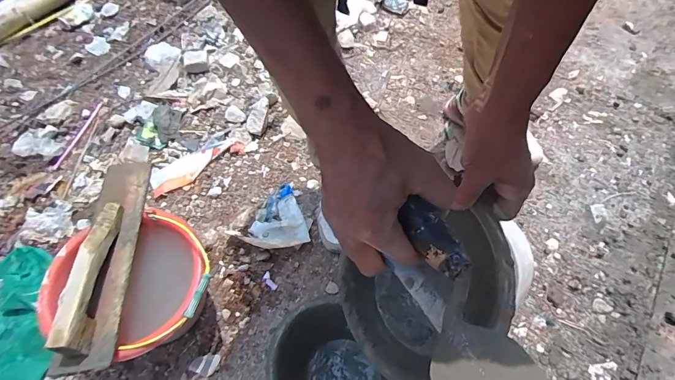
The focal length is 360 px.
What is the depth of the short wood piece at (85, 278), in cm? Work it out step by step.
Edges: (105, 204), (67, 352)
Real span ≈ 26.7 cm
Span in pixels = √((105 - 67)² + (352 - 204)²) = 153 px
Distance = focal length · real span / span in pixels = 360 · 26.7 / 153 = 62.8 cm
